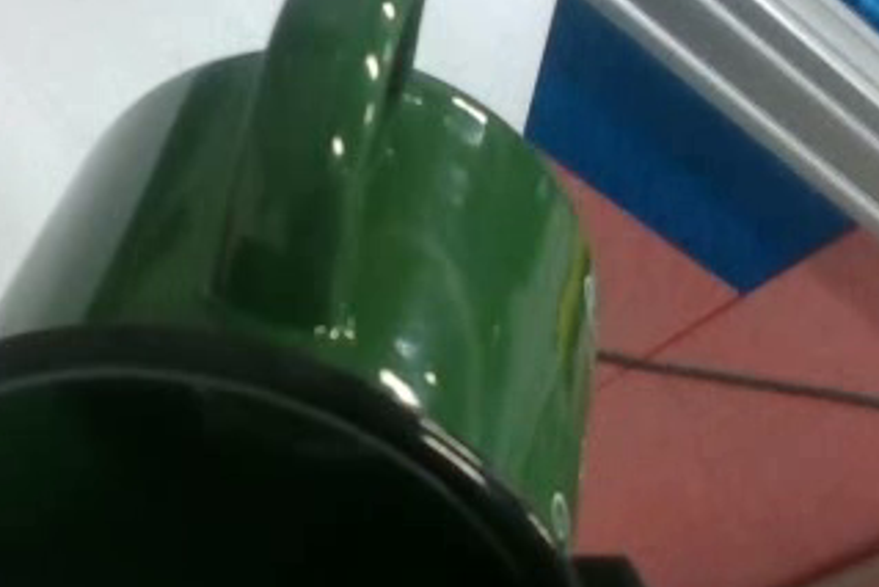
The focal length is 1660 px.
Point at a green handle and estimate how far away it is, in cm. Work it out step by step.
Pixel: (334, 70)
Opposite edges: (251, 112), (374, 143)
Size in pixels = sqrt((374 - 251)^2 + (143 - 112)^2) = 127 px
Physical size ≈ 1.2 cm
Distance = focal length * physical size / size in pixels = 1660 * 1.2 / 127 = 15.7 cm
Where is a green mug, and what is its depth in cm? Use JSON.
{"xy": [243, 469], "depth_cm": 20.8}
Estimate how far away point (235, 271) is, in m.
0.149
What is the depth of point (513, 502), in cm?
15.3
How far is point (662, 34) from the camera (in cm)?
88.8
